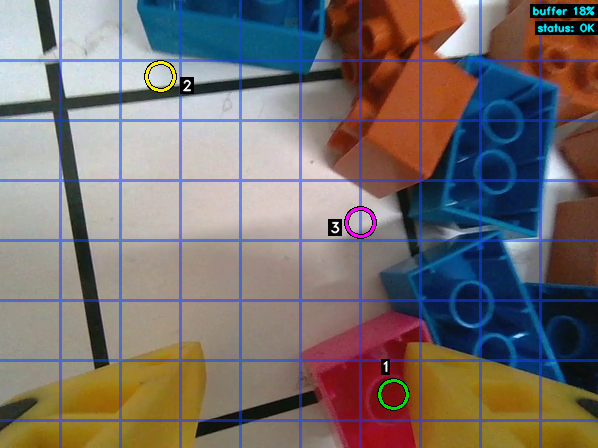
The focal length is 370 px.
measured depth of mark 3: 120 mm
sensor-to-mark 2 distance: 113 mm
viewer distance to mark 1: 102 mm
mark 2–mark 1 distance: 116 mm
